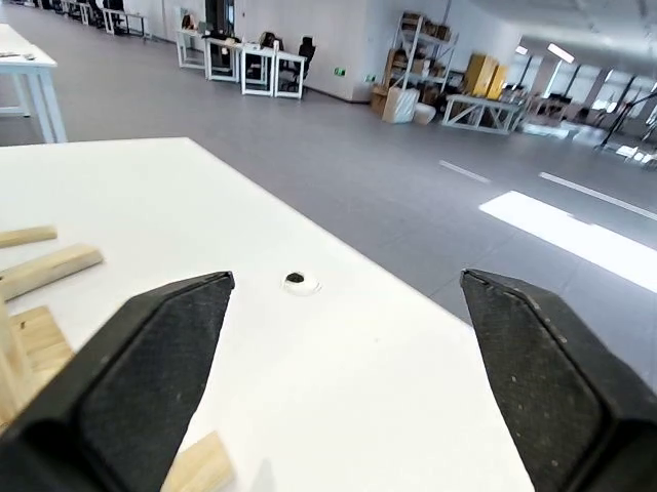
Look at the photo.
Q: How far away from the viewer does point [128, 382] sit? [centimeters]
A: Estimated at 5.7 cm.
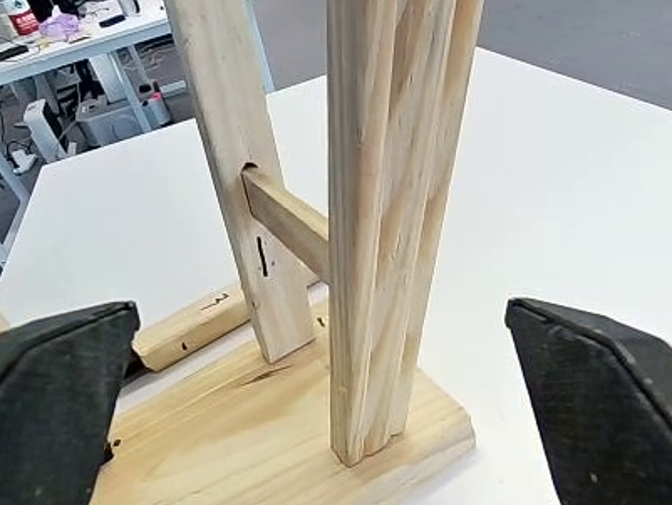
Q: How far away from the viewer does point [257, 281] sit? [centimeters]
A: Estimated at 27.7 cm.
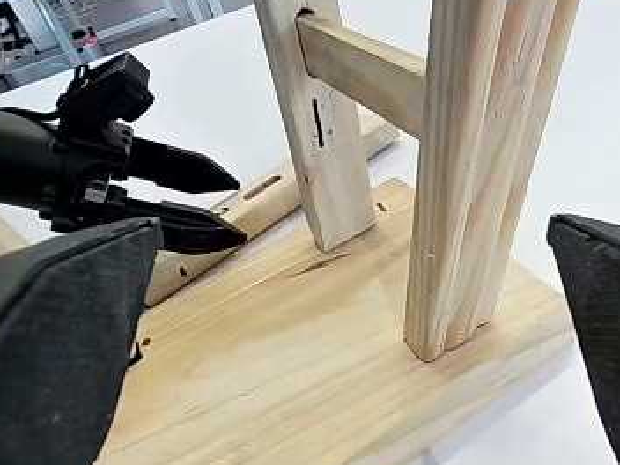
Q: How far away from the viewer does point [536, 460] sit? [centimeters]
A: Estimated at 20.8 cm.
